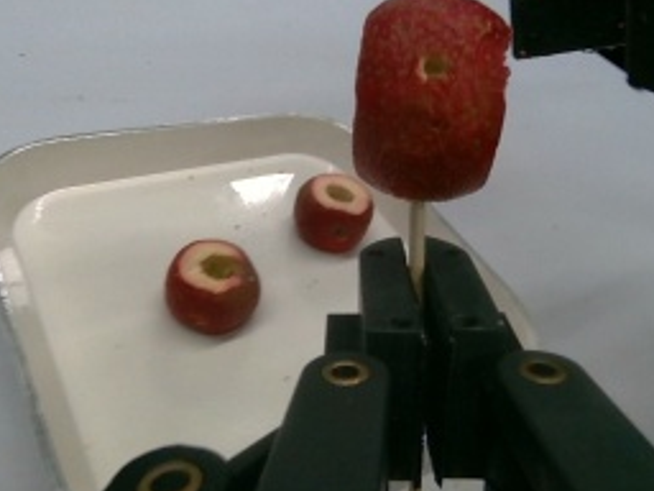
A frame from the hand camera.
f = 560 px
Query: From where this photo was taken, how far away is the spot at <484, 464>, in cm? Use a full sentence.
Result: The camera sees the spot at <484, 464> at a depth of 7.5cm.
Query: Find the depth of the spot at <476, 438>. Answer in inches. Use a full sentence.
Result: The depth of the spot at <476, 438> is 2.9in.
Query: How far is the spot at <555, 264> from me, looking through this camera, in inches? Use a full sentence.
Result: From where the picture was taken, the spot at <555, 264> is about 9.7in away.
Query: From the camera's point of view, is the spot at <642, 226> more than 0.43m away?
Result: No
